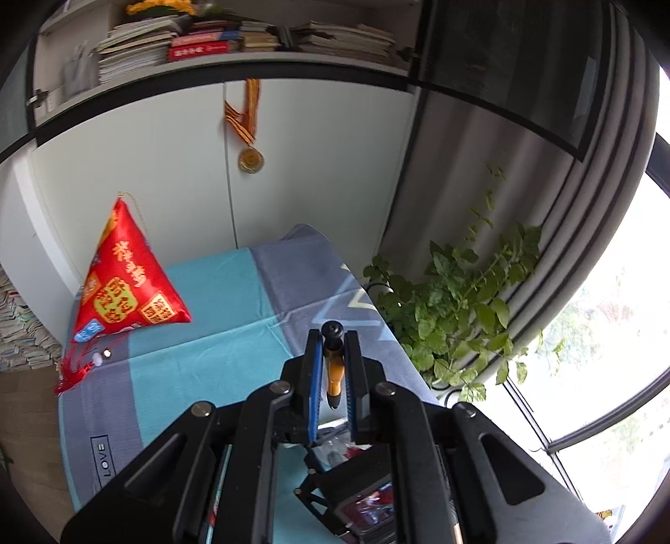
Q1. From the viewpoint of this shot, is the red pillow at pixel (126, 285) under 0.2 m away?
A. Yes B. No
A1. B.

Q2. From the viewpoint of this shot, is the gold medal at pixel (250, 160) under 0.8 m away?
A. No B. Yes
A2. B.

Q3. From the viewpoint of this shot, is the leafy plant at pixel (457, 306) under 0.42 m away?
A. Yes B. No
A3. B.

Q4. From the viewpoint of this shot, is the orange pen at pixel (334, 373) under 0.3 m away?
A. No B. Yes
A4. B.

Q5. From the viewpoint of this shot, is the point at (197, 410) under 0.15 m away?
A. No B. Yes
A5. B.

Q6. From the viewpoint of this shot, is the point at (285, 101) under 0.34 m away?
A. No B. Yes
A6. A.

